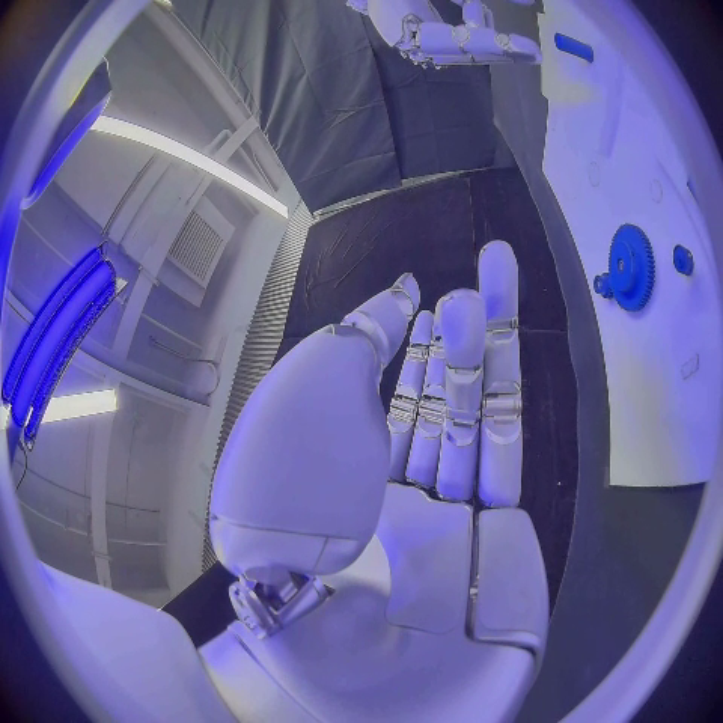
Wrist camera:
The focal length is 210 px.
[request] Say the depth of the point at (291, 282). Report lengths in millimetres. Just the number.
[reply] 1208
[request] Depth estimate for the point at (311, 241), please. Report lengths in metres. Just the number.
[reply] 1.264
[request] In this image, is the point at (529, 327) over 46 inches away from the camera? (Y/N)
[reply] N
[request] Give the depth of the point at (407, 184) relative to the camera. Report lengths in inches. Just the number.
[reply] 41.3
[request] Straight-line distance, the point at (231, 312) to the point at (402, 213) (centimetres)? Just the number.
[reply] 138.8
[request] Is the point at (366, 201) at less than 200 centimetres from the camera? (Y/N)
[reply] Y
